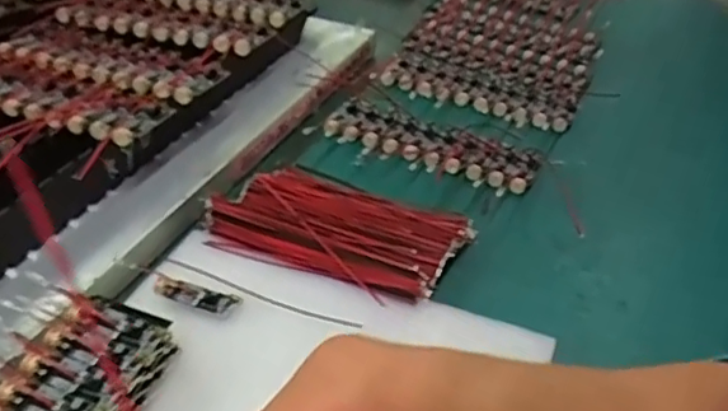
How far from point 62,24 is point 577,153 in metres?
0.385

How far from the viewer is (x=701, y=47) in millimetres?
655

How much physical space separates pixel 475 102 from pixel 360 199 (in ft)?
0.554

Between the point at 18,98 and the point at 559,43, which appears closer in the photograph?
the point at 18,98

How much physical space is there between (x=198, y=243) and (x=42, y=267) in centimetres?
8.4

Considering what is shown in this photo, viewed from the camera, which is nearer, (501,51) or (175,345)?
(175,345)

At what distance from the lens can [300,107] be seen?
1.815 feet

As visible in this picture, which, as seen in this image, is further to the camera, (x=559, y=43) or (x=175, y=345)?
(x=559, y=43)

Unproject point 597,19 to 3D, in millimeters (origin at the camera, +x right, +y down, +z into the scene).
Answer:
(216, -171, 681)

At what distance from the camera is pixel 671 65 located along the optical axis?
2.170ft

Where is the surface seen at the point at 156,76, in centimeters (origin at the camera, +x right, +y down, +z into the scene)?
(-13.3, -8.2, 49.4)

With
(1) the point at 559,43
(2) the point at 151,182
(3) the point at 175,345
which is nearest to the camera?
(3) the point at 175,345

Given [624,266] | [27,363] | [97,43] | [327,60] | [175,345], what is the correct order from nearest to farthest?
[27,363], [175,345], [624,266], [97,43], [327,60]

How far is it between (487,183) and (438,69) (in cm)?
16.0

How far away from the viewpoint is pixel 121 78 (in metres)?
0.493

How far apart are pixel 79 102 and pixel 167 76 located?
0.184 feet

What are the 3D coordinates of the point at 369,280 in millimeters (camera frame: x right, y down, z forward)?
(3, 41, 406)

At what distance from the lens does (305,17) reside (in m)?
0.634

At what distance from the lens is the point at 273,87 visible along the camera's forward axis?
57.4 centimetres

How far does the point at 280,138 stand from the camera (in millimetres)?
535

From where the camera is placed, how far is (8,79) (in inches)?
19.55

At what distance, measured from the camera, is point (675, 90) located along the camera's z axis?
666mm

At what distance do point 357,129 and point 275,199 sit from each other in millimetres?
113
